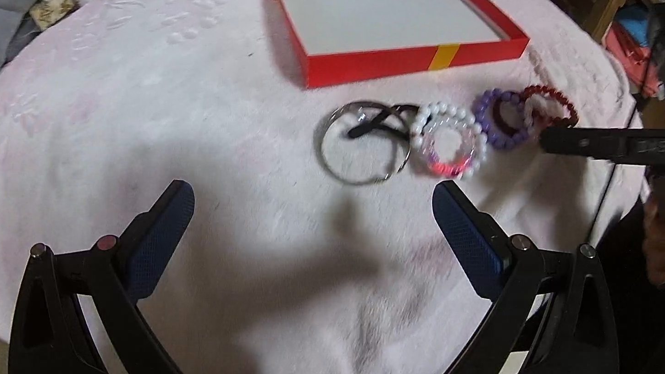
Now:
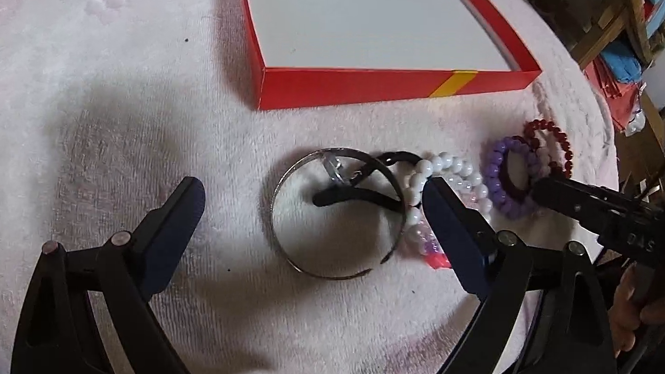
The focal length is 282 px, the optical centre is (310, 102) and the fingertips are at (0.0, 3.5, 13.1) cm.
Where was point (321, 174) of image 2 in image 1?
[352, 121]
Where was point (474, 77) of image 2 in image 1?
[460, 48]
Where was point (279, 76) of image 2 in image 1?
[319, 60]
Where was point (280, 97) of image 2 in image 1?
[321, 77]
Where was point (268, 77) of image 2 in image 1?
[311, 62]
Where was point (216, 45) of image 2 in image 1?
[272, 55]
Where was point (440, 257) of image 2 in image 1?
[442, 166]
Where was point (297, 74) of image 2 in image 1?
[331, 58]
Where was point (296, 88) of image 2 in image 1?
[332, 68]
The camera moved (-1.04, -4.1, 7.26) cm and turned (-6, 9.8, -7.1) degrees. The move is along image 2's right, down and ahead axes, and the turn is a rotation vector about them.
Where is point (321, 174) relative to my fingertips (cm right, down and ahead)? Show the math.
In image 1: (352, 121)
Lens distortion: small
Without the rotation = (352, 121) rotated by (6, -9.8, 7.1) degrees = (303, 93)
Disparity in y = 93 - 174 = -81 px
Pixels from centre = 93 - 102 = -9 px
Depth = (focal length · move down - pixels from centre · move ahead) / disparity = (282 · (-4.1) - (-9) · 7.26) / (-81) = (-1156.2 - (-65.34)) / (-81) = -1090.86 / (-81) = 13.5 cm
Right of the camera = (x - centre x) · depth / focal length = (321 - 310) · 13.5 / 282 = 0.5 cm
Down from the camera = (y - centre y) · depth / focal length = (174 - 102) · 13.5 / 282 = 3.4 cm
Offset = (right, down, depth) - fingertips = (0.5, 3.4, 13.5) - (0.0, 3.5, 13.1) = (0.5, -0.1, 0.4) cm
Would closing now pinch that exact spot? yes
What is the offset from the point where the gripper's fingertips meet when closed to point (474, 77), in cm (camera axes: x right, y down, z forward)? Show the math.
In image 1: (460, 48)
Lens distortion: noticeable, but triangulation still works here
Without the rotation = (460, 48) rotated by (6, -9.8, 7.1) degrees = (412, 37)
Disparity in x = 412 - 474 = -62 px
Pixels from centre = 412 - 310 = 102 px
Depth = (focal length · move right - pixels from centre · move ahead) / disparity = (282 · (-1.04) - 102 · 7.26) / (-62) = (-293.28 - 740.52) / (-62) = -1033.8 / (-62) = 16.7 cm
Right of the camera ≈ 11.1 cm
Down from the camera ≈ -1.6 cm
Offset = (right, down, depth) - fingertips = (11.1, -1.6, 16.7) - (0.0, 3.5, 13.1) = (11.1, -5.1, 3.6) cm
Would closing now pinch that exact spot? no
